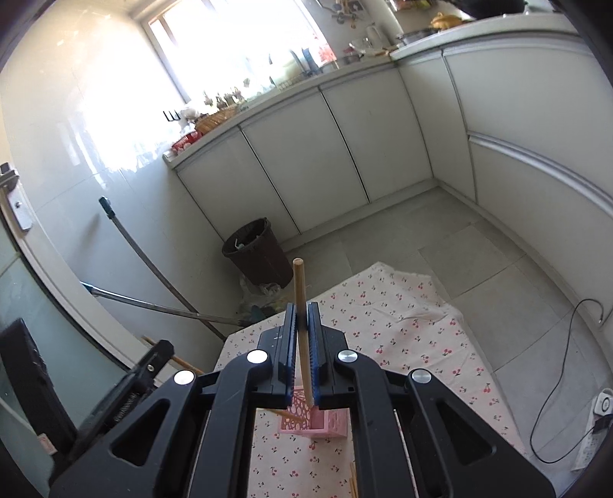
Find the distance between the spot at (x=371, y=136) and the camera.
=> roughly 99.4cm
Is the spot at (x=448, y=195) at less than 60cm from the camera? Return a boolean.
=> false
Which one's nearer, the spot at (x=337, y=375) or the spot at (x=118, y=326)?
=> the spot at (x=337, y=375)
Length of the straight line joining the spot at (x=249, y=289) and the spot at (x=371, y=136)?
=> roughly 93.1cm
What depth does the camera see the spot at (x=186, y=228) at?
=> roughly 99.5cm
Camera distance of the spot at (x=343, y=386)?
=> roughly 6.7cm
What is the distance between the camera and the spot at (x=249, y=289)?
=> roughly 108.5cm
